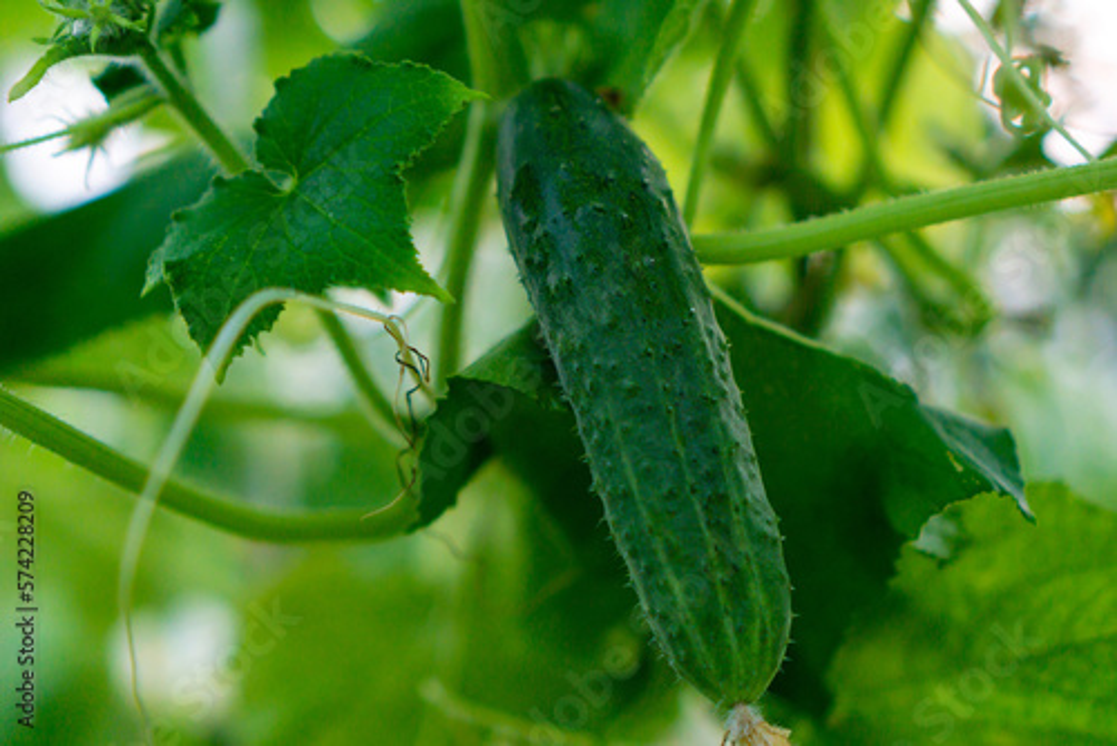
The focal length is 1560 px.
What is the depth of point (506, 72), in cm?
33.2
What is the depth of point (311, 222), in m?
0.27
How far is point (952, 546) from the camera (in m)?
0.34
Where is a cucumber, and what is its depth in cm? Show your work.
Position in the image: (646, 385)
Endpoints: (543, 81), (753, 697)
Size in the image = √((753 − 543)² + (697 − 81)²) = 651 px
True size ≈ 11.2 cm
Depth = focal length × true size ÷ size in the image = 1560 × 11.2 ÷ 651 = 26.8 cm
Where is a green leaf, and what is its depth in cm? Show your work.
Position in the image: (800, 445)
Endpoints: (438, 414), (1024, 508)
Size in the image = √((1024 − 438)² + (508 − 414)²) = 593 px
True size ≈ 12.1 cm
Depth = focal length × true size ÷ size in the image = 1560 × 12.1 ÷ 593 = 31.8 cm
